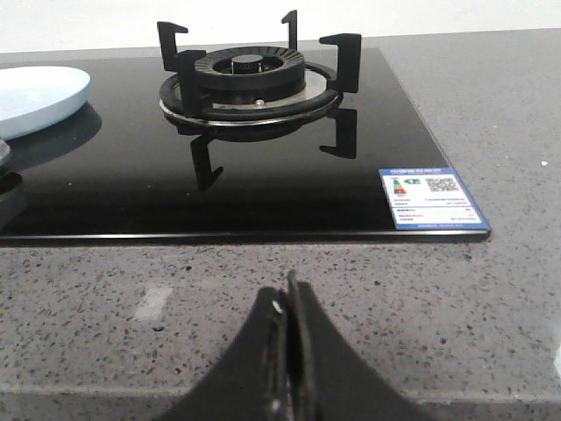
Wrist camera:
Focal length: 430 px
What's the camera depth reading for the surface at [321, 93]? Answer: Roughly 15.5 inches.
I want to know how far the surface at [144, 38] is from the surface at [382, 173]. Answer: Roughly 21.4 inches.
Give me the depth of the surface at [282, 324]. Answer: Roughly 3.6 inches.
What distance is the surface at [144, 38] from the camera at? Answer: Roughly 26.8 inches.
